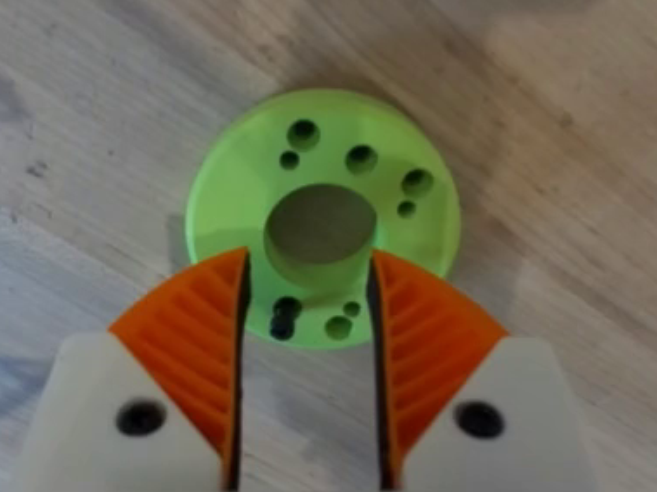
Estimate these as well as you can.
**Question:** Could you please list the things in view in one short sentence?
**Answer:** A lime-green disc with holes lies on a wooden surface, with two orange and white gripper fingers in front.

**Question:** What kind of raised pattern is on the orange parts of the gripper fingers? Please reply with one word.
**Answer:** Ridges

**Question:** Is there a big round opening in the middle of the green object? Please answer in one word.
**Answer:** Yes

**Question:** Checking: how far is the lime-green disc at (x=326, y=215) from my camera right now?
**Answer:** 22.3 cm

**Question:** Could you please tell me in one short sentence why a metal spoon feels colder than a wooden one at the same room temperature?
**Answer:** Metal conducts heat away from your hand faster than wood does.

